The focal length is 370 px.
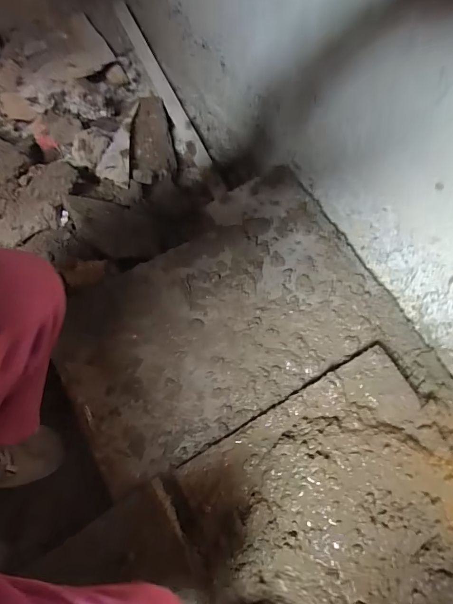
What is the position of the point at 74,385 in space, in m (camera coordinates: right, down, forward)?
(-0.271, 0.149, 0.667)

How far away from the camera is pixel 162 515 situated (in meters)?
0.575

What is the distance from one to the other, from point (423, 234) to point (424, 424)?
0.976 feet

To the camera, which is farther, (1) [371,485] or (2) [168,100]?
(2) [168,100]

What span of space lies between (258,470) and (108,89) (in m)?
1.279

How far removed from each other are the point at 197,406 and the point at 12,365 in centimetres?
32.2

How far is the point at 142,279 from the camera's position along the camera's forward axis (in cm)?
72.9

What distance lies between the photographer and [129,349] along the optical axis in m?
0.682

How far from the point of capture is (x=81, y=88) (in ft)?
3.450

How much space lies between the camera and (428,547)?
52.2 centimetres

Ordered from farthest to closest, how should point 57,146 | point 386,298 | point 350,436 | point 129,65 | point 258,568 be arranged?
point 129,65
point 57,146
point 386,298
point 350,436
point 258,568

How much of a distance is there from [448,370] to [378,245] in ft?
0.837

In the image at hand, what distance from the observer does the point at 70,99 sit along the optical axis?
1084mm

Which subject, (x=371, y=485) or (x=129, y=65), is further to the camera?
(x=129, y=65)

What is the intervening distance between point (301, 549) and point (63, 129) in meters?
1.173

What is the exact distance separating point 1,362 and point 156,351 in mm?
301

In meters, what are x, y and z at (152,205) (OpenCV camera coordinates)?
(-0.188, -0.246, 0.950)

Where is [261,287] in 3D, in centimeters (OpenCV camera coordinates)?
(6.8, -2.9, 71.7)

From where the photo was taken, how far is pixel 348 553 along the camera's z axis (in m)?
0.505

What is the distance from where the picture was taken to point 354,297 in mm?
702

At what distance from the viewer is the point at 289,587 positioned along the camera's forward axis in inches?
19.63

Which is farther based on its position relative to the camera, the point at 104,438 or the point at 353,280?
the point at 353,280

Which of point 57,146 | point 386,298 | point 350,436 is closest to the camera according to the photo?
point 350,436
